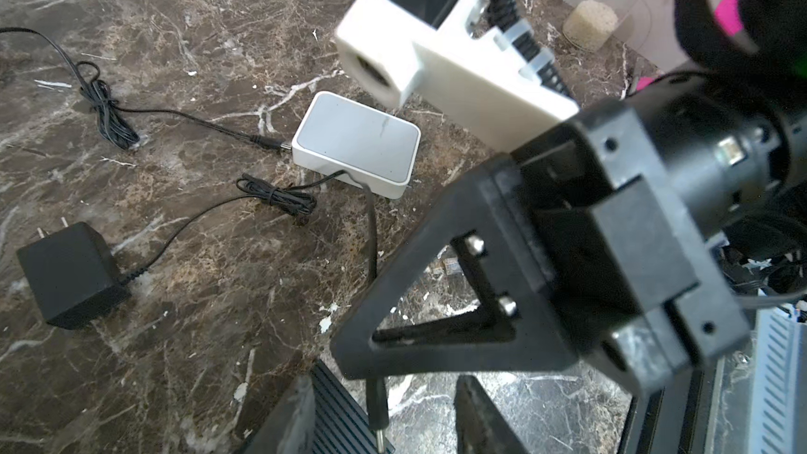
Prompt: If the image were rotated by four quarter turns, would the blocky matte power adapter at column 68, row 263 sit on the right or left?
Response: Left

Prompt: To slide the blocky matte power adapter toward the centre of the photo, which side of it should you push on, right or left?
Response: Left

